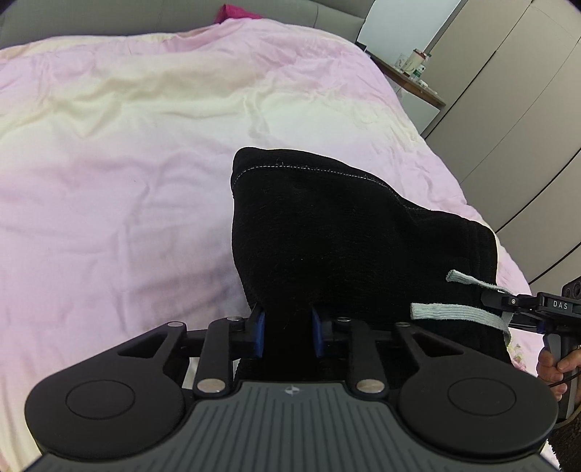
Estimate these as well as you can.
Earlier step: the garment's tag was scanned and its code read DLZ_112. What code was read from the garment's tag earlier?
DLZ_112
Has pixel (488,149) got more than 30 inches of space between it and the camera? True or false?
True.
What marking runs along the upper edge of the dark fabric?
A line of light stitching runs along its upper edge.
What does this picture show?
A black gripper is over a piece of dark fabric lying on a pale pink bed, with another gripper holding the fabric at the right.
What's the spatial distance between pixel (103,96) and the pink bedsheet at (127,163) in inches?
Approximately 6.4 inches.
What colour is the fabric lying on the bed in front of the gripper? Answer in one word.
Black
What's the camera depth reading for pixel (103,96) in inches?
Approximately 12.2 inches.
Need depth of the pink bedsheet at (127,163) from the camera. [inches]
Approximately 11.6 inches.
